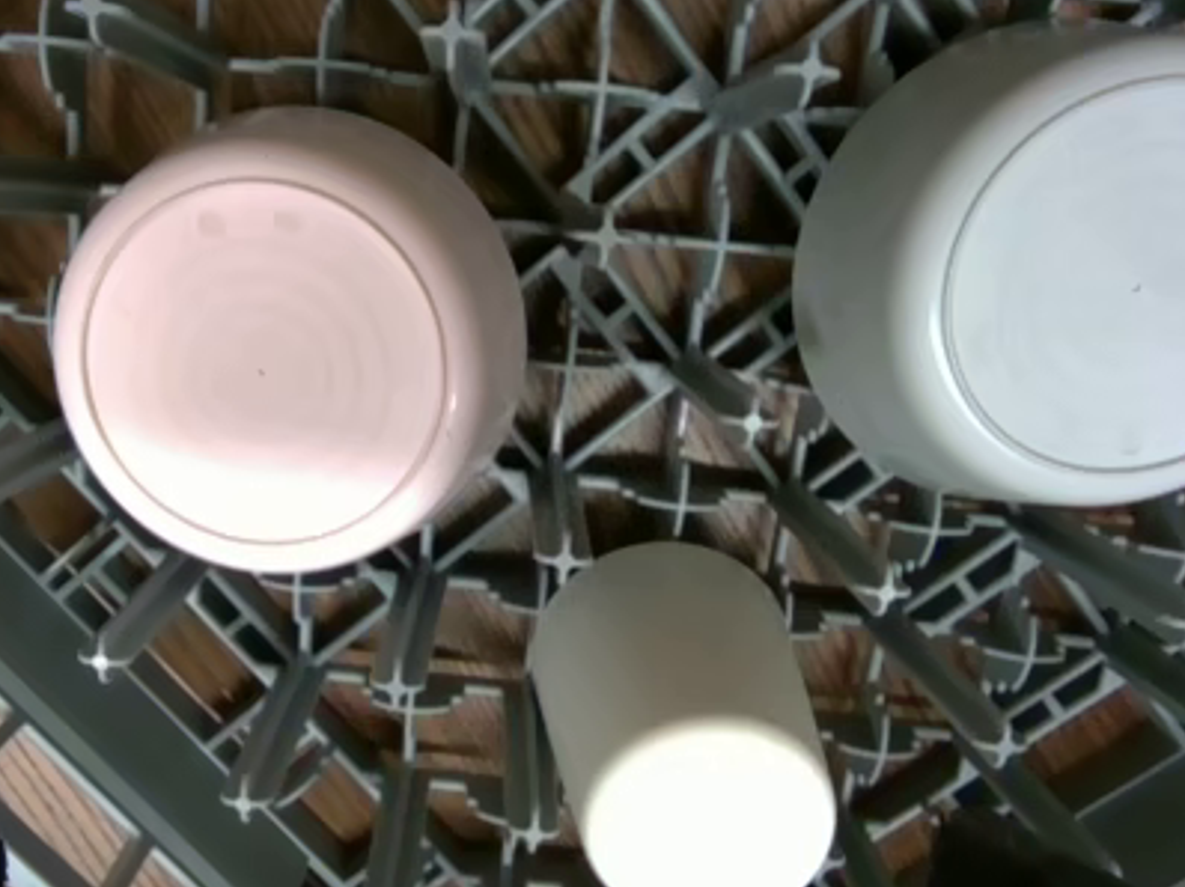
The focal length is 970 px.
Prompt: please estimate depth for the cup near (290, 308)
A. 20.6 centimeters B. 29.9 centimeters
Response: A. 20.6 centimeters

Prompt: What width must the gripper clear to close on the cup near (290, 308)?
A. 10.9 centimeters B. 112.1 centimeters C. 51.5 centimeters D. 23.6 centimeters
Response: A. 10.9 centimeters

